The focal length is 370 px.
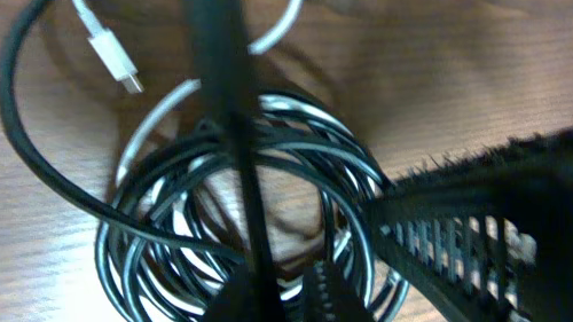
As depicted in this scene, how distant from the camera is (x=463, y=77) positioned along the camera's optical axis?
0.189 meters

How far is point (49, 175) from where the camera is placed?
133 millimetres

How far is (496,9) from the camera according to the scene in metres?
0.189

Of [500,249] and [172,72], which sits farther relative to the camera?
[172,72]

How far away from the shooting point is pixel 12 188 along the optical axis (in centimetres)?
13.5

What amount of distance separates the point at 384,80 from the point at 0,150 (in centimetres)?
15.8

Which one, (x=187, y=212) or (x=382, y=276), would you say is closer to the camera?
(x=187, y=212)

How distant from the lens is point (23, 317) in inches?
5.69

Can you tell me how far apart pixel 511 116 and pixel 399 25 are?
88 millimetres

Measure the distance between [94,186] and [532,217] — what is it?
0.143 m

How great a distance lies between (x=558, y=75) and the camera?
0.691 ft

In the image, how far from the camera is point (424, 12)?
17.6cm

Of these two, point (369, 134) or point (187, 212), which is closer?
point (187, 212)

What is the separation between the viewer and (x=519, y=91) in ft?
0.667

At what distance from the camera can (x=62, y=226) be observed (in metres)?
0.143

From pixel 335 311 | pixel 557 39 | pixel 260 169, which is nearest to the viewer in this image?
pixel 335 311

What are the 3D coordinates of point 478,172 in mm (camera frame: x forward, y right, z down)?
(98, 51, 3)

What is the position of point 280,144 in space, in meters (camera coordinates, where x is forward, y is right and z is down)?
(0.146, -0.002, -0.006)

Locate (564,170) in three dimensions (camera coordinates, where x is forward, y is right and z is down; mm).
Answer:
(76, 58, 2)

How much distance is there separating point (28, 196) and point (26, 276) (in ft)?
0.104

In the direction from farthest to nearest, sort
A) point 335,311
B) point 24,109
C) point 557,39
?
point 557,39, point 24,109, point 335,311

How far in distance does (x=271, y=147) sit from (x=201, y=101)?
1.29 inches

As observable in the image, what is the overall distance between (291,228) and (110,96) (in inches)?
3.74
